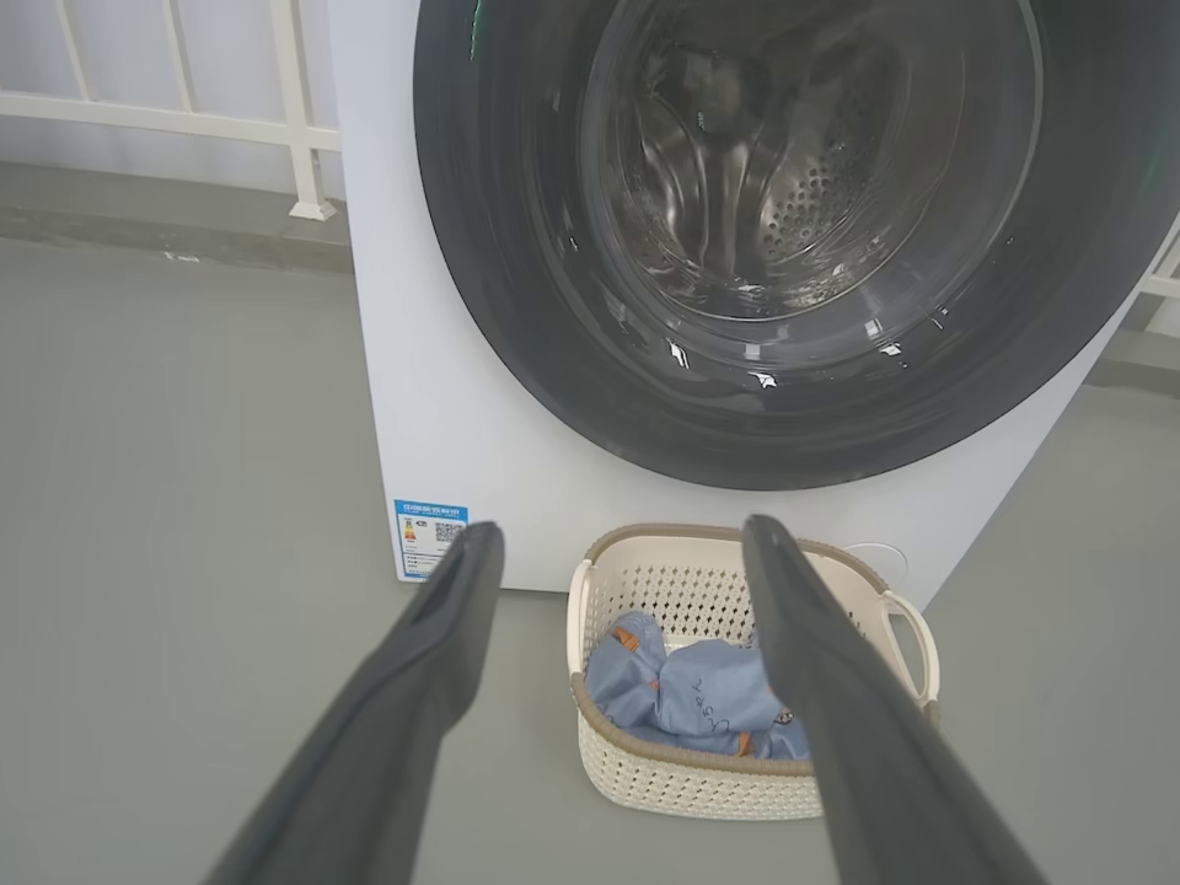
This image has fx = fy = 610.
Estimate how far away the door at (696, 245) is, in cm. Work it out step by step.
Real size ~ 45.0 cm
Endpoints: (439, 245), (1158, 245)
Apparent size = 1158 - 439 = 719 px
Distance = focal length * real size / apparent size = 610 * 45.0 / 719 = 38.2 cm
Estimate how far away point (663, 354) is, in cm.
44.2
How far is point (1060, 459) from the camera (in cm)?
102.9
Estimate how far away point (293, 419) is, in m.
0.77
